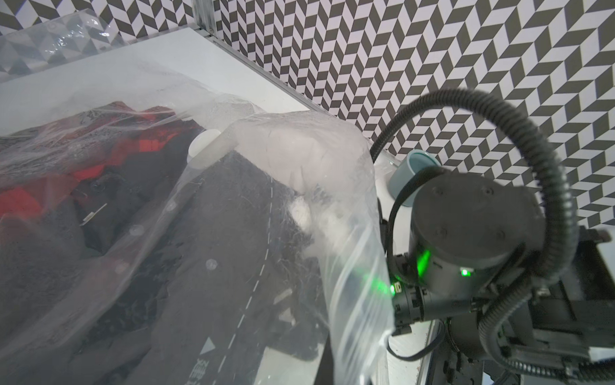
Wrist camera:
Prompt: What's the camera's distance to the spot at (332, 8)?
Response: Approximately 43.1 cm.

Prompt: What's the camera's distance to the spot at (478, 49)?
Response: Approximately 36.0 cm.

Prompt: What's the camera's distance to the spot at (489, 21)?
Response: Approximately 33.9 cm.

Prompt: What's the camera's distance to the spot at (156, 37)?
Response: Approximately 50.0 cm.

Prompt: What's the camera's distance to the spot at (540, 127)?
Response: Approximately 38.4 cm.

